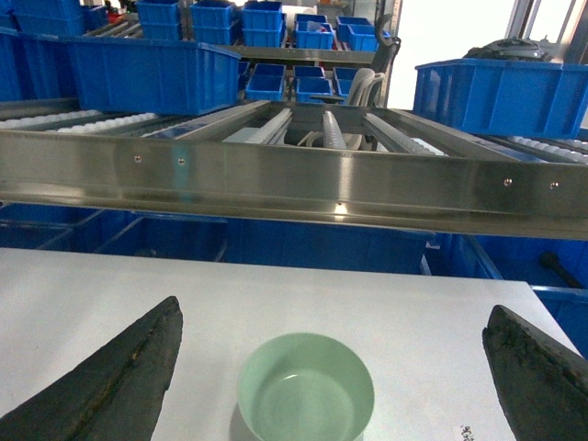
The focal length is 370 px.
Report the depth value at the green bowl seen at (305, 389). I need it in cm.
about 37.1cm
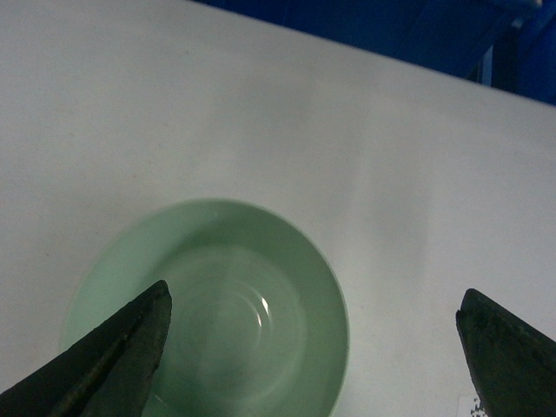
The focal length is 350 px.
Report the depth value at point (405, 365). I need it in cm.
about 18.8cm
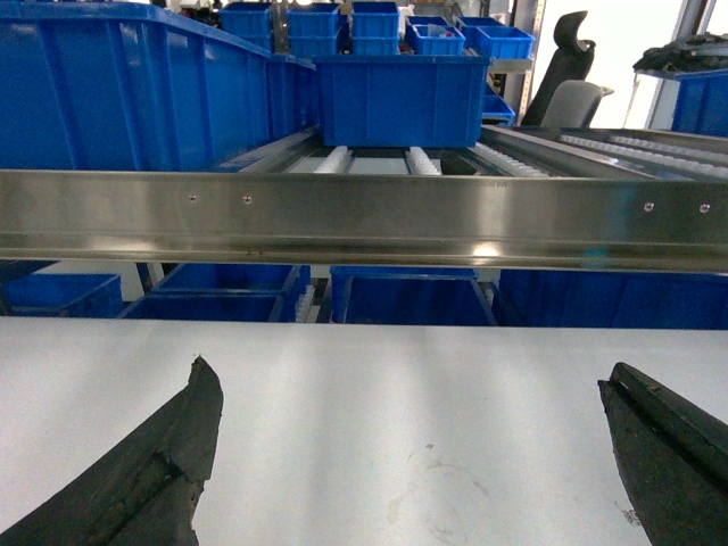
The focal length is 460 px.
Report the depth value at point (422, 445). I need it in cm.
about 40.3cm
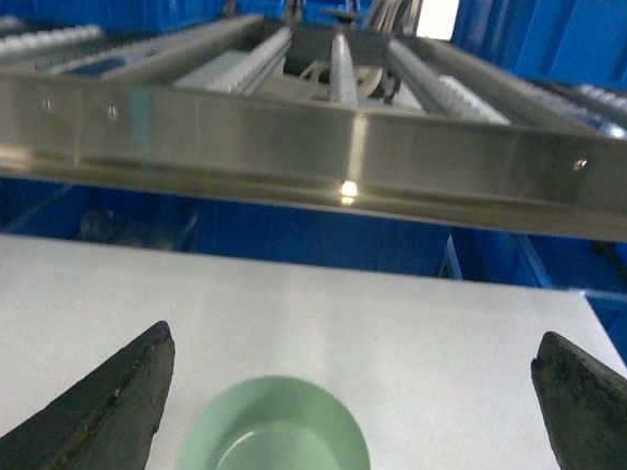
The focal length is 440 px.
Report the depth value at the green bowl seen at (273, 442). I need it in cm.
about 32.2cm
